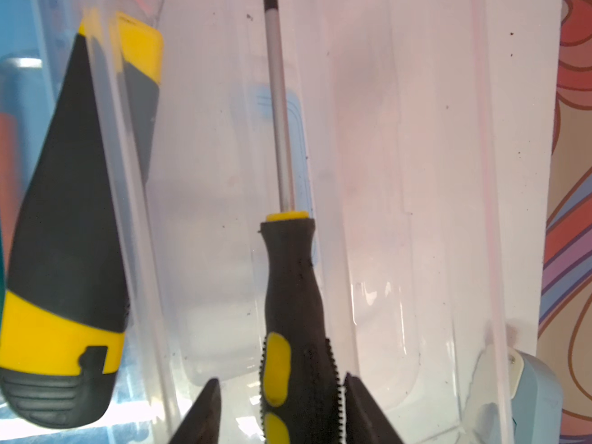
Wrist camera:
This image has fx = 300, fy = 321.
(1) Estimate depth: the yellow-black knife at <65, 243>. Answer in inches.
Solution: 4.0 inches, roughly.
(2) What is the depth value of the black-yellow screwdriver at <292, 280>, in inches?
Solution: Roughly 3.6 inches from the viewpoint.
(3) What depth would a depth sensor at the camera report for pixel <452, 313>, in inches?
Solution: Somewhere near 11.1 inches.
(4) Compared with pixel <399, 350>, is pixel <48, 127> farther from the camera?
Solution: no
(5) The yellow-black knife at <65, 243> from pixel <452, 313>, distance, in inches?
Solution: Roughly 11.6 inches in a straight line.
(6) Depth of pixel <518, 97> from the viewer, in inches?
Solution: 11.8 inches from the camera.
